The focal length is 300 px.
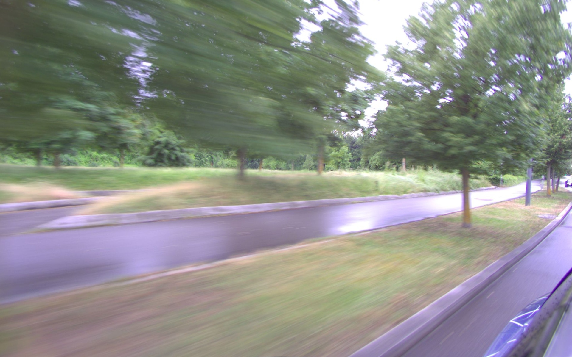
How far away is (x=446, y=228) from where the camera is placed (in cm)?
738

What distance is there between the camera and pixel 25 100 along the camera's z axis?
3129 millimetres

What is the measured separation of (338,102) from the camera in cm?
297

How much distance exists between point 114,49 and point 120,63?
0.25ft

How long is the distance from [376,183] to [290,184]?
5.44m

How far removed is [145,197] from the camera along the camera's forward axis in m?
7.82

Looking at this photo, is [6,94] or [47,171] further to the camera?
[47,171]

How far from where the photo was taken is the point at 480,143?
5.96 meters

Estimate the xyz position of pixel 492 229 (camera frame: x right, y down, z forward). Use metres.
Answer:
(5.32, 1.32, 7.47)

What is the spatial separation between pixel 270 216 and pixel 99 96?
698 cm

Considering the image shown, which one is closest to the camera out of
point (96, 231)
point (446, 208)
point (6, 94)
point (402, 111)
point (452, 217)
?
point (6, 94)

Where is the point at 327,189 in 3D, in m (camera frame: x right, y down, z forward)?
(1.92, 0.60, 12.64)

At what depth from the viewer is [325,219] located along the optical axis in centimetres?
827

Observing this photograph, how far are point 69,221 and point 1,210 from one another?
393cm

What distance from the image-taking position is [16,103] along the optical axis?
117 inches

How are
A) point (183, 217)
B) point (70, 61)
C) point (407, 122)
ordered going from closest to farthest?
point (70, 61) < point (407, 122) < point (183, 217)

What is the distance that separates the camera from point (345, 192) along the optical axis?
1319 centimetres

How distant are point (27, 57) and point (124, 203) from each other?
6.65 metres

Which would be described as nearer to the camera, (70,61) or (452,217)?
(70,61)

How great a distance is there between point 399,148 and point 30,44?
7.42 meters

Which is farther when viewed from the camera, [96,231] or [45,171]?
[45,171]

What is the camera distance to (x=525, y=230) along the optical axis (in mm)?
7642

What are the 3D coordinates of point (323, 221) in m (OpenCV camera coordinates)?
(1.11, 1.19, 7.85)
